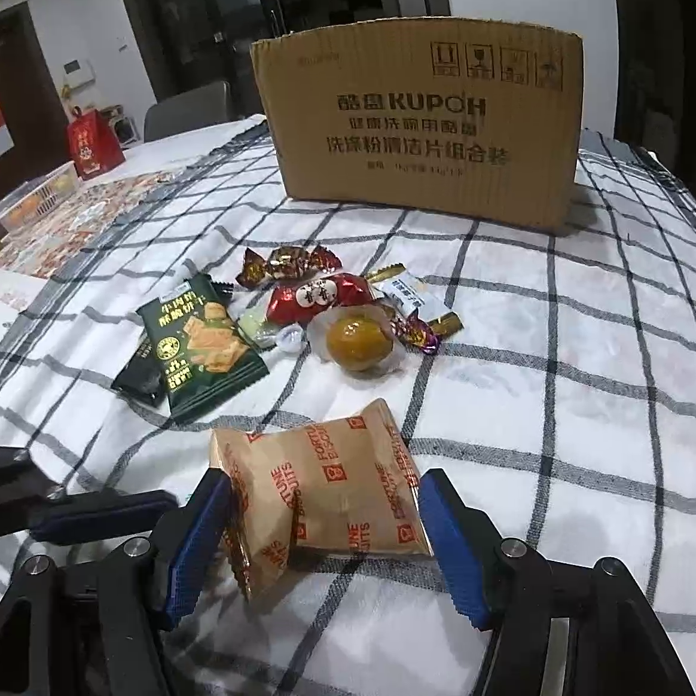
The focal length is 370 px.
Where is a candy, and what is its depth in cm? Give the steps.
Location: (287, 263)
Endpoints: (242, 270), (331, 252)
Size in the image = √((331 - 242)² + (270 - 252)²) = 91 px
Real size ≈ 5.7 cm
Depth = focal length · real size / size in the image = 370 · 5.7 / 91 = 23.2 cm
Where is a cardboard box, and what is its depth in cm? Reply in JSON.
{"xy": [454, 115], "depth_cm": 18.2}
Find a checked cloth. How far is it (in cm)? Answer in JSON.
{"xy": [610, 404], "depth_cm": 13.4}
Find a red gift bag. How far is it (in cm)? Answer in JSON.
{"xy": [95, 147], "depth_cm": 66.2}
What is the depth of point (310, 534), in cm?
10.1
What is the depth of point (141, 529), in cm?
11.8
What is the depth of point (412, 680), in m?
0.088
